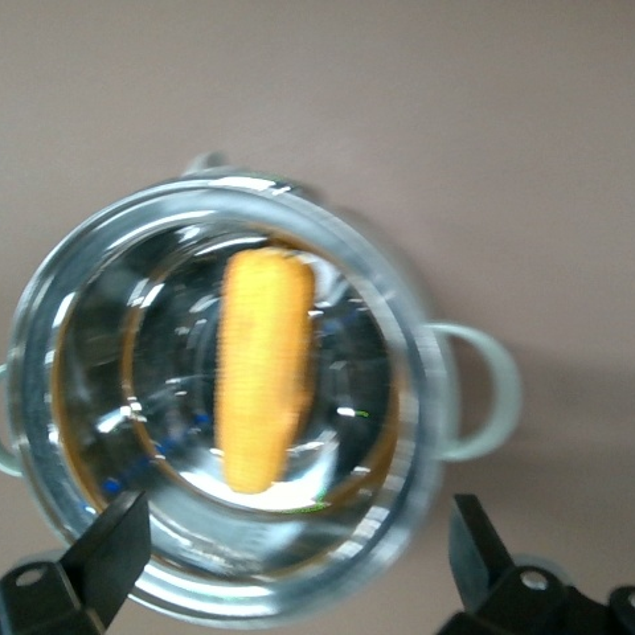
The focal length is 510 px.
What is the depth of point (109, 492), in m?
0.314
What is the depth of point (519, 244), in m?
0.359
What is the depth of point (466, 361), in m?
0.372
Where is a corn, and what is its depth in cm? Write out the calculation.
Pixel: (269, 285)
Opposite edges: (255, 492), (270, 247)
Apparent size = √((270 - 255)² + (492 - 247)²) = 245 px
Real size ≈ 14.9 cm
Depth = focal length × real size / apparent size = 510 × 14.9 / 245 = 31.0 cm
